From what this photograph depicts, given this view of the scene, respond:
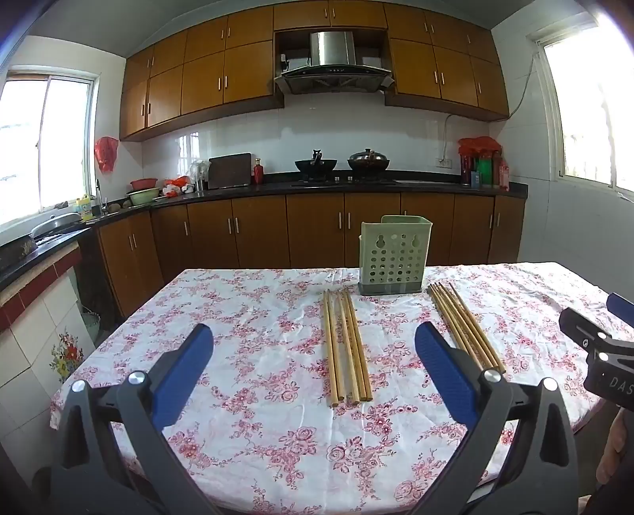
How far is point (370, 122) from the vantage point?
184.7 cm

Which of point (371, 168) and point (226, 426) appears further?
point (371, 168)

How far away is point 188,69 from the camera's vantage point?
4.518 feet

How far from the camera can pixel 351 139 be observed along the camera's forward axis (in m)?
1.909

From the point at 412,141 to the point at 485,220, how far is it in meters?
0.940

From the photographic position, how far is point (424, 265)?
0.441 m

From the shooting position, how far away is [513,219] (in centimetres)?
147.2

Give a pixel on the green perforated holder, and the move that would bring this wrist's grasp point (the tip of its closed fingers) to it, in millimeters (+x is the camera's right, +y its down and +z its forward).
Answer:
[392,258], offset (143, -36, 306)

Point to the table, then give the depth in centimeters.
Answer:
[254,444], 18.0 centimeters

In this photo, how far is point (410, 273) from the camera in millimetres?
447

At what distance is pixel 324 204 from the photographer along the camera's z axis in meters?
1.550

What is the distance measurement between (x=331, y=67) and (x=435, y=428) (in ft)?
6.202

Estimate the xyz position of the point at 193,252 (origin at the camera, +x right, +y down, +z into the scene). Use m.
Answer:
(-0.940, -0.047, 1.709)

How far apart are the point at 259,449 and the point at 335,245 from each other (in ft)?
4.927

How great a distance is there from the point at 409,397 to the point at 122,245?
72.40 inches

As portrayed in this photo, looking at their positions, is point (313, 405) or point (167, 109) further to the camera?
point (167, 109)

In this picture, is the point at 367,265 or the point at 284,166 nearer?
the point at 367,265

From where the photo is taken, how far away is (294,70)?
1.332 m

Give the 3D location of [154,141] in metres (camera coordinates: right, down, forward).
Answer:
(-1.715, -1.250, 1.953)
